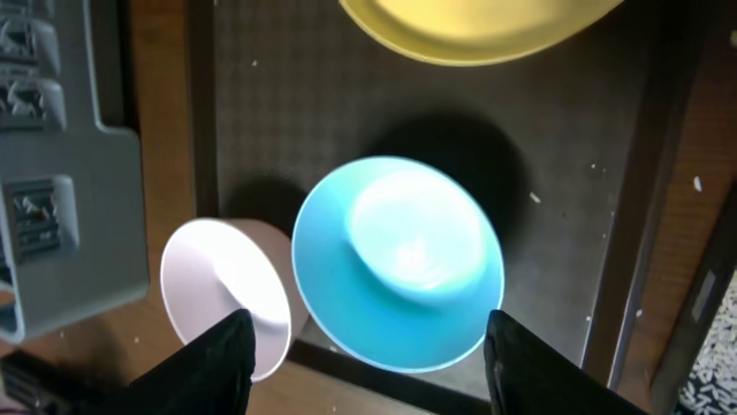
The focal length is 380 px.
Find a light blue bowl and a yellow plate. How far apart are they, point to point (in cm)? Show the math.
Light blue bowl: pixel (410, 330), depth ≈ 23.1 cm
Yellow plate: pixel (446, 32), depth ≈ 20.8 cm
Gap in the image plane ≈ 17.5 cm
Depth gap = 23.1 - 20.8 = 2.3 cm
Total distance = √(gap in the image plane² + depth gap²) = √(17.5² + 2.3²) = 17.7 cm
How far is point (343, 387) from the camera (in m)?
0.288
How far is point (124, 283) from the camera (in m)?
0.341
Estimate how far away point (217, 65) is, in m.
0.279
